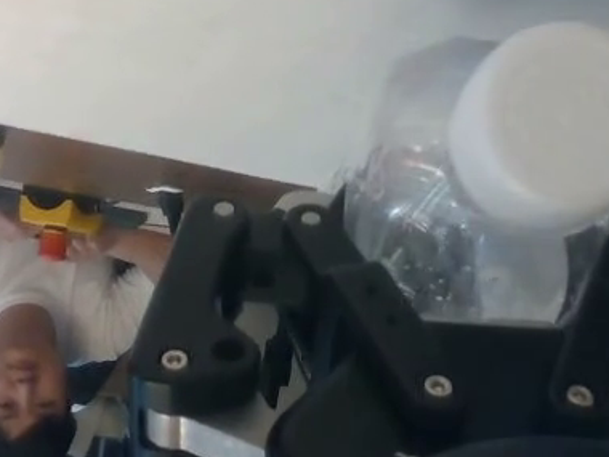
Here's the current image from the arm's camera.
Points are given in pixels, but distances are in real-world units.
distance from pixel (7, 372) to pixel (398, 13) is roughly 1582 mm
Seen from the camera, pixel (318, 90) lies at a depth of 443 mm.
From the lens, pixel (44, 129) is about 620 mm away.
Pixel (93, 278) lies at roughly 1908 mm from the camera.
